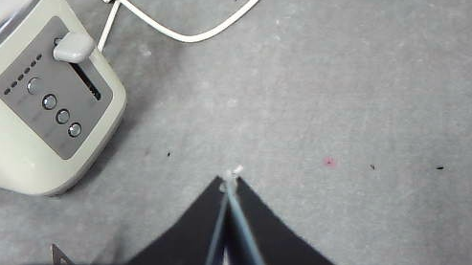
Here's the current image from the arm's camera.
Question: Moving forward 500 mm along where it's aimed, does the hand stay short of the button?
Answer: No.

Question: In the left-right direction, how far is the button from the fingers? No need to be exact.
Answer: 157 mm left or so.

